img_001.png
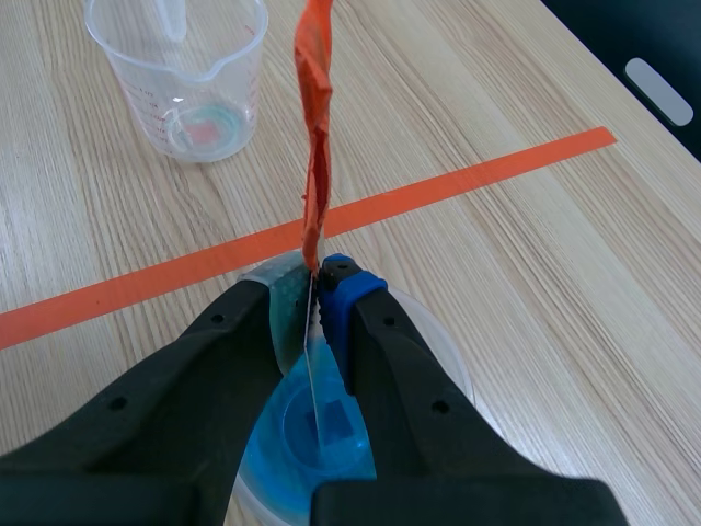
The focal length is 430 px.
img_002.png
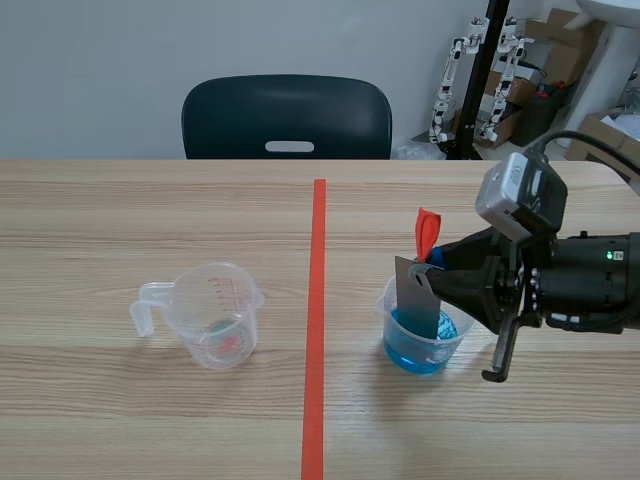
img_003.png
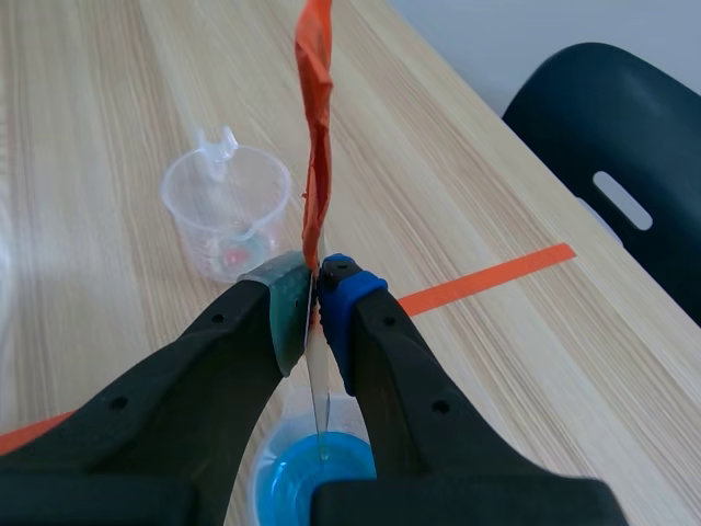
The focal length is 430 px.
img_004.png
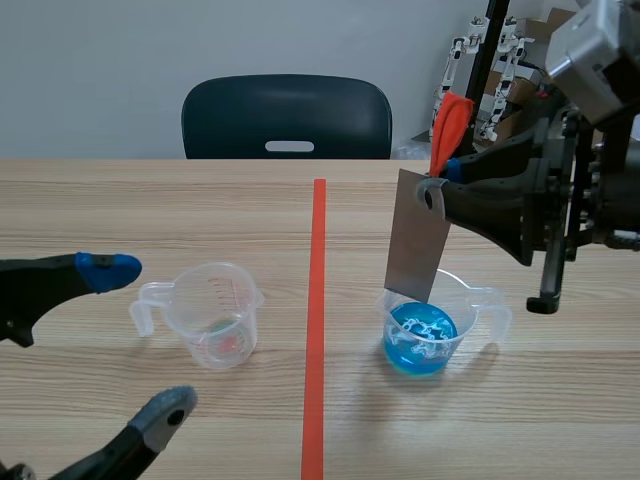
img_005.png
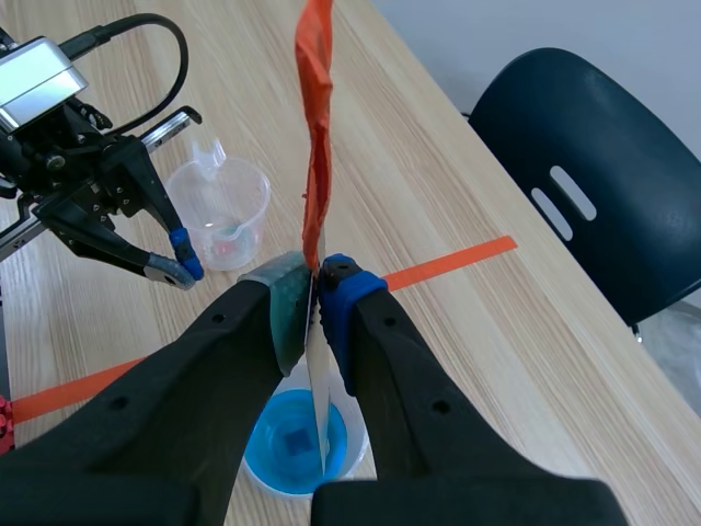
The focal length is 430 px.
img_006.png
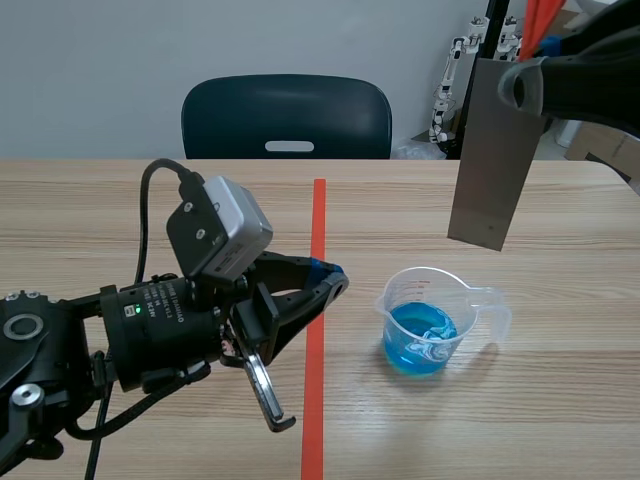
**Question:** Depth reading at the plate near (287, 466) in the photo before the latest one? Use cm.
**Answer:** Depth: 34.9 cm.

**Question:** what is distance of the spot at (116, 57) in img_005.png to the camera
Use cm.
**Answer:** Close to 59.2 cm.

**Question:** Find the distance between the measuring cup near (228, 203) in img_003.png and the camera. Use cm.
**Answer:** Depth: 41.9 cm.

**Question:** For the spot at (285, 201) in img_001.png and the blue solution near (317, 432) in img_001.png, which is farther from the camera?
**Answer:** The spot at (285, 201) in img_001.png sits farther back.

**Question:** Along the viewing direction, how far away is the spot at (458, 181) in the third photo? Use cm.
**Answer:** I'd estimate 48.6 cm.

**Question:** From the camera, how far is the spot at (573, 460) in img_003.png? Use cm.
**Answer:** That's 32.1 cm.

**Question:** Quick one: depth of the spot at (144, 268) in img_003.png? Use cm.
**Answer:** Roughly 36.5 cm.

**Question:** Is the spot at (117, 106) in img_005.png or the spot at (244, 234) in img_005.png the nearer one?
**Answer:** The spot at (244, 234) in img_005.png, it seems.

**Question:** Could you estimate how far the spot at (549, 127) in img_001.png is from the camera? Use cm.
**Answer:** Approximately 36.3 cm.

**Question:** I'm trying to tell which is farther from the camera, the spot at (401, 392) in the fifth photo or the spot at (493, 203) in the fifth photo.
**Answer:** The spot at (493, 203) in the fifth photo, by depth.

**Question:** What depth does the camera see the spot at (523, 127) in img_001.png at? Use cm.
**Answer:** I'd estimate 35.8 cm.

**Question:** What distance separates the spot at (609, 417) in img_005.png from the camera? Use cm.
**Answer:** 42.9 cm, roughly.

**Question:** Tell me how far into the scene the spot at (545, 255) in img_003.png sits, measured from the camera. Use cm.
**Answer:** About 43.7 cm.

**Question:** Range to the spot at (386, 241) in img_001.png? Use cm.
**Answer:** Depth: 28.5 cm.

